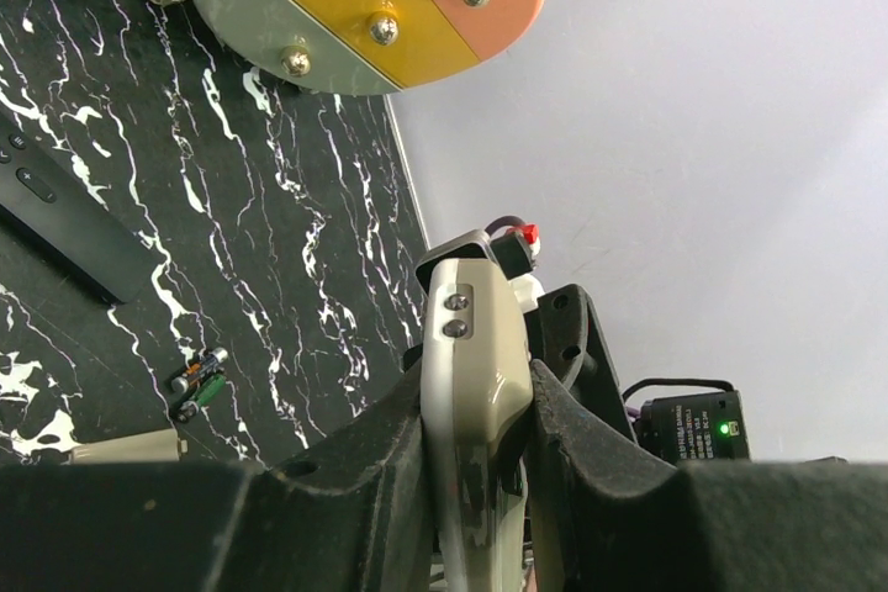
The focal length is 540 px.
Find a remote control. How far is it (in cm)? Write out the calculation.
Position in the image: (28, 191)
Endpoints: (22, 233), (71, 178)
Size in the image = √((71 − 22)² + (233 − 178)²) = 74 px
Actual size ≈ 3.8 cm
Depth = focal length × actual size ÷ size in the image = 540 × 3.8 ÷ 74 = 27.7 cm
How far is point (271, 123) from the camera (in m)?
0.46
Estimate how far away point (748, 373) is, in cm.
72.1
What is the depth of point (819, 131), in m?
0.60
